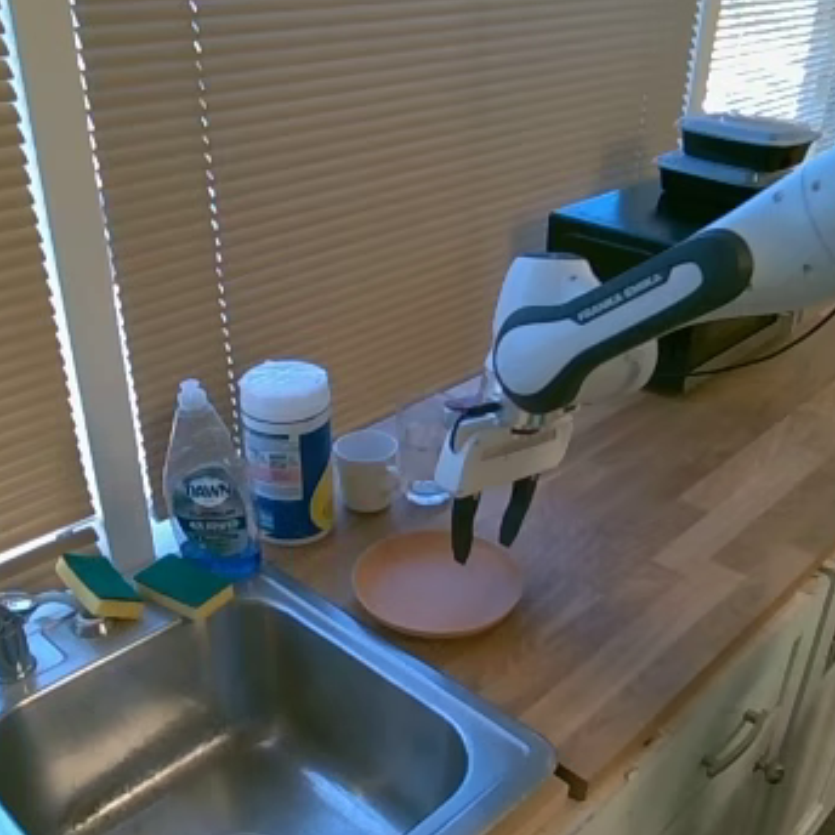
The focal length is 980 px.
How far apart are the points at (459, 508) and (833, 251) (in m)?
0.467
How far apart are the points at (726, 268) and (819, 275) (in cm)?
6.9
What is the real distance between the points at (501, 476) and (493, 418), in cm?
7.0
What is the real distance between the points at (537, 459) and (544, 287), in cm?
21.9
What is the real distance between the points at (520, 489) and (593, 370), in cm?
29.5
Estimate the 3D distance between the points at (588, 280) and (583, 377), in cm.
14.4
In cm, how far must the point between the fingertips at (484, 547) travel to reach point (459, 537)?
5.8
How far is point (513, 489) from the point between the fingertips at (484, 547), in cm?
7.6
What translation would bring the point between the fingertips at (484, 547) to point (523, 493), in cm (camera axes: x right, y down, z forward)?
4.5, -6.2, -0.6
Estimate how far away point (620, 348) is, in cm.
83.3
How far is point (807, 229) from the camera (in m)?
0.747
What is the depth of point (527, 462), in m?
1.096
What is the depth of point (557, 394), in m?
0.880
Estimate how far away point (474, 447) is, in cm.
100.8
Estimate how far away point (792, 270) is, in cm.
76.1
